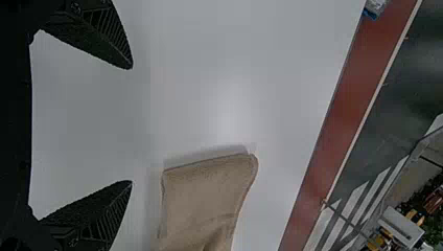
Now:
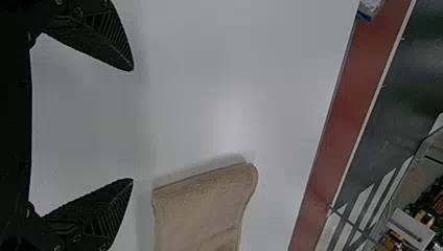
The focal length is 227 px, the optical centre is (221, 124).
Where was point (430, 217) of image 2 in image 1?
[421, 216]
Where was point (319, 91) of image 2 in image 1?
[323, 82]
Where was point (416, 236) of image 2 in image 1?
[405, 234]
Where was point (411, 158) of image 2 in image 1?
[406, 158]
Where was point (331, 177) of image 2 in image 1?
[327, 172]
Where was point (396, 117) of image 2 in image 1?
[394, 117]
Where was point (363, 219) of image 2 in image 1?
[355, 214]
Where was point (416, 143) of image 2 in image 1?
[412, 144]
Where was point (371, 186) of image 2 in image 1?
[365, 184]
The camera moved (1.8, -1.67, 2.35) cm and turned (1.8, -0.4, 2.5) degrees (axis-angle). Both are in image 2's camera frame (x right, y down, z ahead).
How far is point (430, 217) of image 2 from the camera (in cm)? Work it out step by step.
In image 1: (421, 216)
Lens distortion: small
Corrected for the turn = (421, 216) rotated by (-1.8, 0.4, -2.5) degrees = (430, 216)
Shift in y = 216 - 217 = -1 px, too small to triangulate
Depth ≈ 689.7 cm
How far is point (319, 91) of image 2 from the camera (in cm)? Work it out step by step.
In image 1: (323, 82)
Lens distortion: small
Corrected for the turn = (323, 82) rotated by (-1.8, 0.4, -2.5) degrees = (323, 85)
Shift in y = 85 - 91 = -6 px, too small to triangulate
Depth ≈ 42.5 cm
